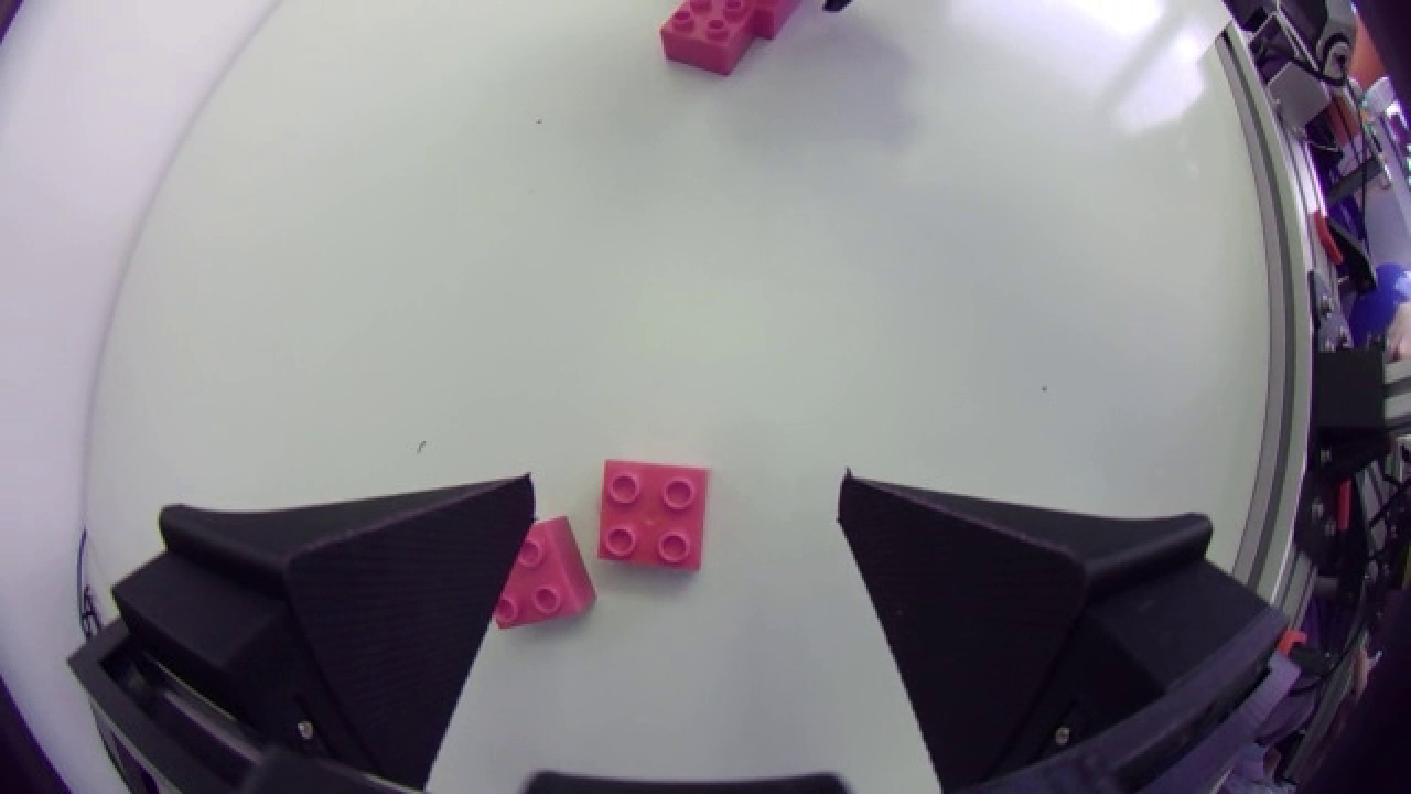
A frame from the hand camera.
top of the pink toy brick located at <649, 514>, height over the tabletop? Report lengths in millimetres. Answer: 22 millimeters
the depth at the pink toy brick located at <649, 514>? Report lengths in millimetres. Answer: 143 millimeters
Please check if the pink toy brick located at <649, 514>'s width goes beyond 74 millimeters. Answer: nope
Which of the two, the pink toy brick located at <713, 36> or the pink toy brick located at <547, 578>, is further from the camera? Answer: the pink toy brick located at <713, 36>
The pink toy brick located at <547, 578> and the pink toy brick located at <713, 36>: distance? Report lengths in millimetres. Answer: 209 millimeters
